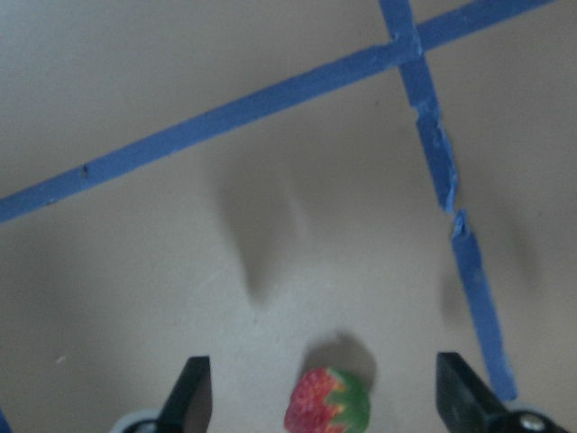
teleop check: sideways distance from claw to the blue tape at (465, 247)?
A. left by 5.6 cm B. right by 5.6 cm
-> B
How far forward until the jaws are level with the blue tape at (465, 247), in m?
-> 0.008 m
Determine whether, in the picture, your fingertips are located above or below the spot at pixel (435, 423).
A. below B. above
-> B
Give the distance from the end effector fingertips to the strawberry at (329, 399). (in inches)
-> 0.5 in
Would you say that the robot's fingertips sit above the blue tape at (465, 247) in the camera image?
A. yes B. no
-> B
